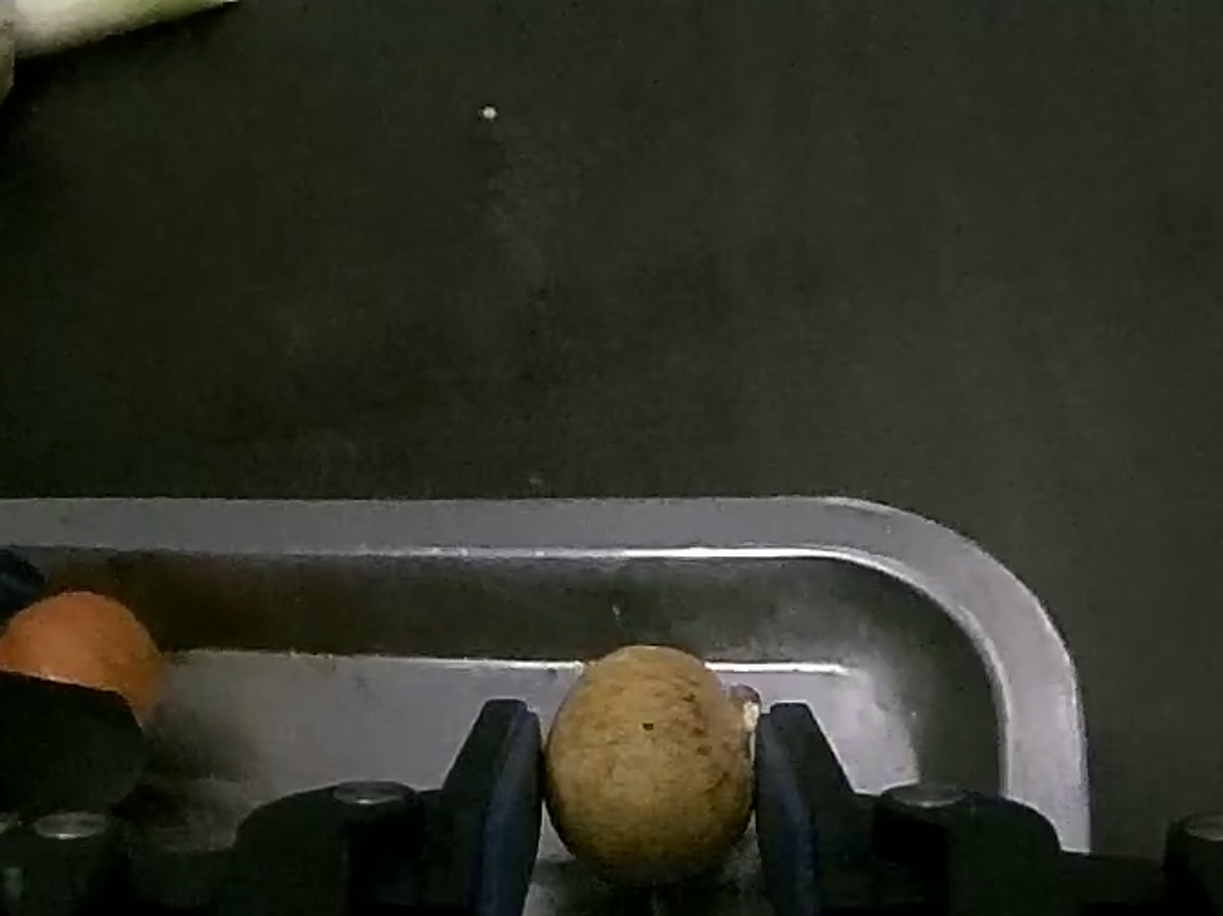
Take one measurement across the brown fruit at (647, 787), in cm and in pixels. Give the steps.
Physical size ≈ 2.7 cm
Endpoints: (640, 888), (659, 646)
Apparent size = sqrt((659 - 640)^2 + (888 - 646)^2) = 243 px
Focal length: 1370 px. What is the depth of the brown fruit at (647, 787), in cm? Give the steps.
Distance from the camera = focal length * physical size / apparent size = 1370 * 2.7 / 243 = 15.2 cm
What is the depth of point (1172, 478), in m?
0.205
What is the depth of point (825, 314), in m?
0.241
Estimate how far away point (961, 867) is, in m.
0.089
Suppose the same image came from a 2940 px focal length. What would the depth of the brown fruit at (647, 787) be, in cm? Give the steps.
Distance from the camera = focal length * physical size / apparent size = 2940 * 2.7 / 243 = 32.7 cm
